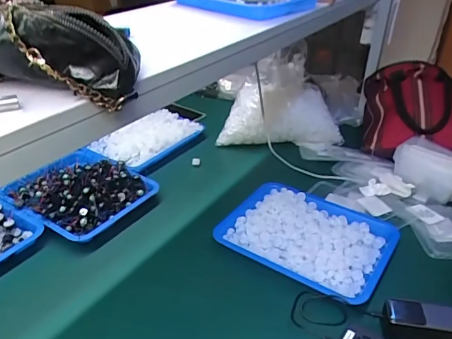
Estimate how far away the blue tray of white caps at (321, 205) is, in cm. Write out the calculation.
Opposite edges: (230, 212), (383, 273)
Actual span ≈ 34.4 cm
Span in the image = √((383 − 230)² + (273 − 212)²) = 165 px
Focal length ≈ 410 px
Distance = focal length × actual span ÷ span in the image = 410 × 34.4 ÷ 165 = 85.5 cm
